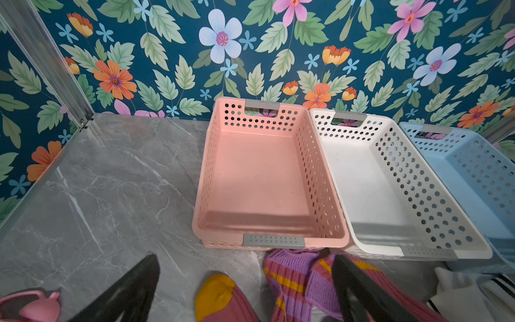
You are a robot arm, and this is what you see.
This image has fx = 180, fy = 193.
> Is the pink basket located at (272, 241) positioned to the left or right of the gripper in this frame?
right
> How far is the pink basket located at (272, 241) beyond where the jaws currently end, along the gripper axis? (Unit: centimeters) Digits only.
9.7
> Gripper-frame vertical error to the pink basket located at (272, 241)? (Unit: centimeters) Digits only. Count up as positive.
-9.7
